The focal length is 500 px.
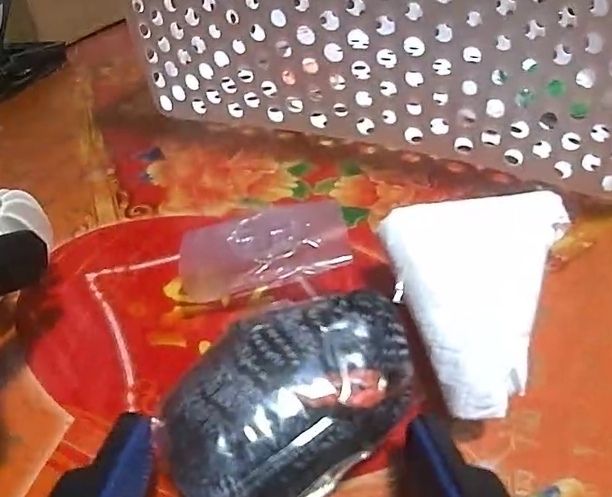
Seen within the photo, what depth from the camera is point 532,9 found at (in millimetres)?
154

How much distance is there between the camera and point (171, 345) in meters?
0.163

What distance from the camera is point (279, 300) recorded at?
0.175 m

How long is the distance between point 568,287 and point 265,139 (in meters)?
0.171

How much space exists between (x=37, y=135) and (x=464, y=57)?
27.9cm

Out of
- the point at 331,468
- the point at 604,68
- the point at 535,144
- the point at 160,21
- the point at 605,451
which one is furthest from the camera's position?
the point at 160,21

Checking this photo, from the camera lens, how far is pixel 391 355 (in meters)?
0.109

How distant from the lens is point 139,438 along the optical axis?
0.344 feet

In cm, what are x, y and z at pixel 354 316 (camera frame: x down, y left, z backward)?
(1.6, -1.1, -11.4)

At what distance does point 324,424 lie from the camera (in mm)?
97

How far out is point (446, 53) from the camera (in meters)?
0.182

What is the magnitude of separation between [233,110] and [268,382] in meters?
0.184

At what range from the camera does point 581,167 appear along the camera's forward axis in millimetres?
193

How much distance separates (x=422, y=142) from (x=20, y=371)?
194mm

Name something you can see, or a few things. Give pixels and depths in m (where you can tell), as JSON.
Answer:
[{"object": "white perforated basket", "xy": [405, 46], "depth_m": 0.187}, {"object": "clear plastic packet", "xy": [268, 255]}, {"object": "folded white cloth", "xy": [478, 296], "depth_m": 0.137}]

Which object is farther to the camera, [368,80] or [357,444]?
[368,80]

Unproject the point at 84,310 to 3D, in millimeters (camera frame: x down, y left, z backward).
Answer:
(23, 86, -178)

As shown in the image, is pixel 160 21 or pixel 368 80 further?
pixel 160 21
